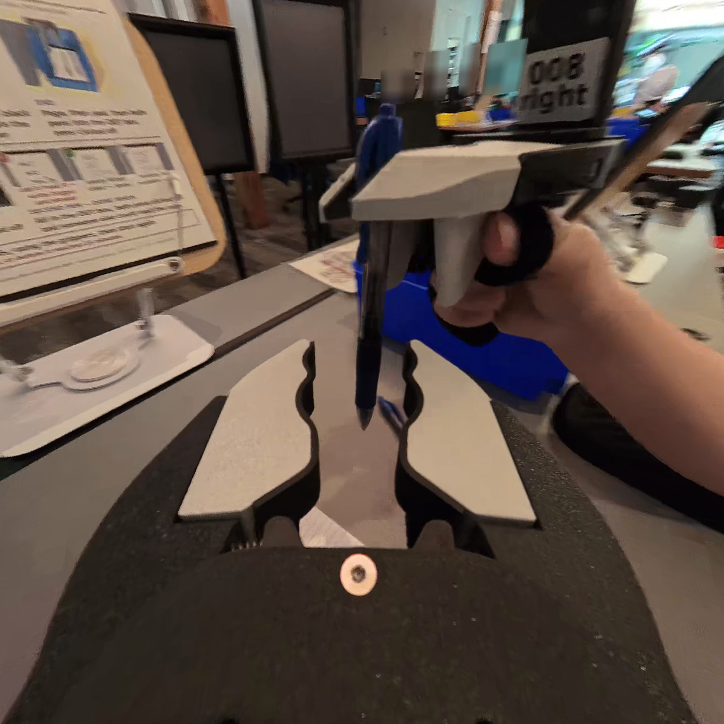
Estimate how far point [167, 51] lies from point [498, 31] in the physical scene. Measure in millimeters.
Around 6286 millimeters.

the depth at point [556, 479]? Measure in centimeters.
Around 7.0 centimeters.

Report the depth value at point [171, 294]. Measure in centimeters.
Around 201.0 centimeters.

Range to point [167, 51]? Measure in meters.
Around 0.717 meters.

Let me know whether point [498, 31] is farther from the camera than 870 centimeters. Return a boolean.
False

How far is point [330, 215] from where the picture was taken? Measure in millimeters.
Around 103 millimeters.

